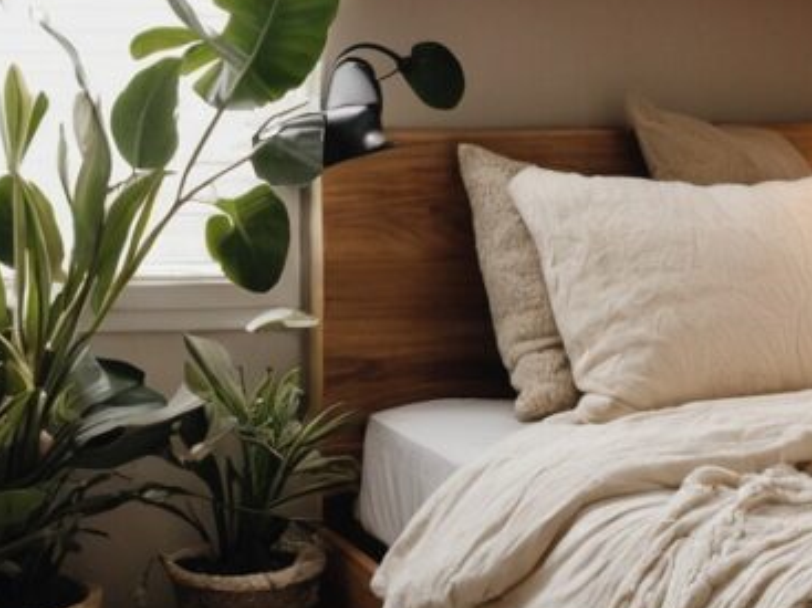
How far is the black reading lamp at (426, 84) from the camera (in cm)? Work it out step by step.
Opposite edges: (321, 103), (462, 103)
Physical span ≈ 23.6 cm
Span in pixels = 462 − 321 = 141 px
Focal length ≈ 2100 px
Depth = focal length × physical span / span in pixels = 2100 × 23.6 / 141 = 351.5 cm
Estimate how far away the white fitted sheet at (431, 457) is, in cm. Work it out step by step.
Opposite edges: (364, 531), (509, 401)
Physical span ≈ 32.8 cm
Span in pixels = √((509 − 364)² + (531 − 401)²) = 195 px
Depth = focal length × physical span / span in pixels = 2100 × 32.8 / 195 = 353.2 cm
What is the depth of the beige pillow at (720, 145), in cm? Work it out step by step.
Opposite edges: (633, 136), (811, 172)
Physical span ≈ 34.6 cm
Span in pixels = √((811 − 633)² + (172 − 136)²) = 182 px
Depth = focal length × physical span / span in pixels = 2100 × 34.6 / 182 = 399.2 cm
